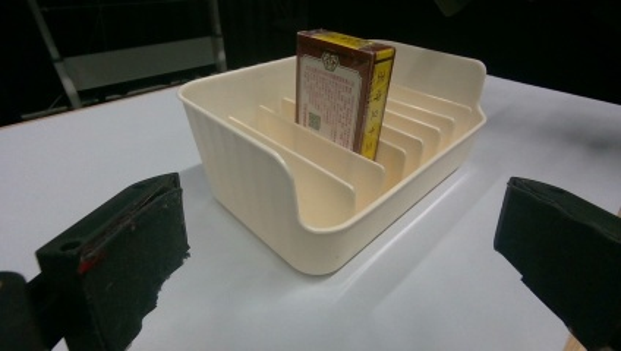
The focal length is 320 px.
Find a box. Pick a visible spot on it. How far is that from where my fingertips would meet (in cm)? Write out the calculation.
Where the fingertips would meet: at (339, 193), depth ~ 11.2 cm
Box: at (340, 88), depth ~ 20.0 cm
Ahead = object depth - fingertip depth = 20.0 - 11.2 = 8.8 cm
Right of the fingertips ~ 0.9 cm
Down from the fingertips ~ -6.1 cm
Straight-line distance = sqrt(ahead**2 + right**2 + down**2) = sqrt(8.8**2 + 0.9**2 + (-6.1)**2) = 10.7 cm
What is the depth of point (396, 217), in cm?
23.1
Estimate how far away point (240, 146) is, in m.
0.167
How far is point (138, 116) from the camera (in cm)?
38.3
